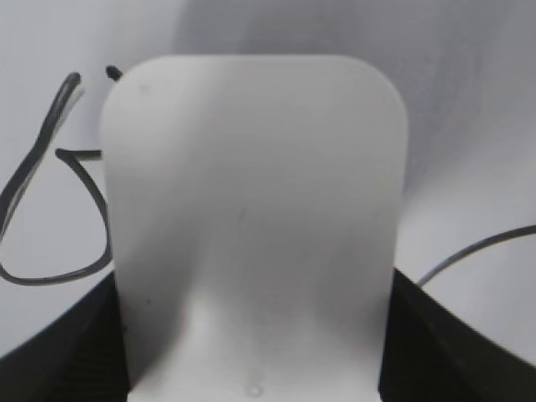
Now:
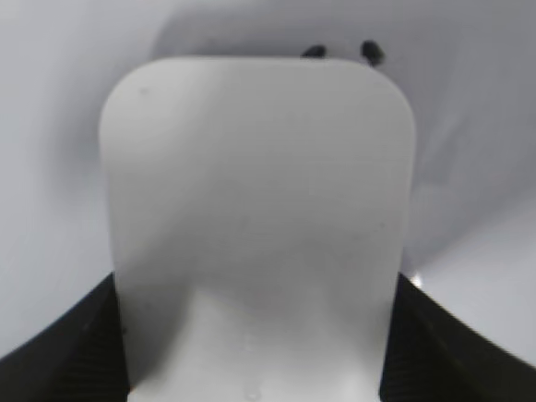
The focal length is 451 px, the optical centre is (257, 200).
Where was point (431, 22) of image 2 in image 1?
[228, 48]
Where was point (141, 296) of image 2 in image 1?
moved
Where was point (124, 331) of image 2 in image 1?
on the gripper
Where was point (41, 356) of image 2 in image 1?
on the gripper
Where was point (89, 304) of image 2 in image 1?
on the gripper
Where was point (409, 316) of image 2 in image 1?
on the gripper
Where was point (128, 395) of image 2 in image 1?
on the gripper
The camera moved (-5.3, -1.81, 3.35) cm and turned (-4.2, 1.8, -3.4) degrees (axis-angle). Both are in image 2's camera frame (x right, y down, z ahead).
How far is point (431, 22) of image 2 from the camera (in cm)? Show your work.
Same point in image 1: (228, 48)
Lens distortion: small
Without the rotation = (228, 48) rotated by (4.2, -1.8, 3.4) degrees = (223, 8)
Disparity in x = 223 - 431 = -208 px
Pixels from centre = 223 - 257 = -34 px
Depth = (focal length * move right - pixels from centre * move ahead) / disparity = (451 * (-5.3) - (-34) * 3.35) / (-208) = (-2390.3 - (-113.9)) / (-208) = -2276.4 / (-208) = 10.9 cm
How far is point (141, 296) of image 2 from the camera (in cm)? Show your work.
Same point in image 1: it moved, so can't triangulate
Depth by eye ~ 10.0 cm
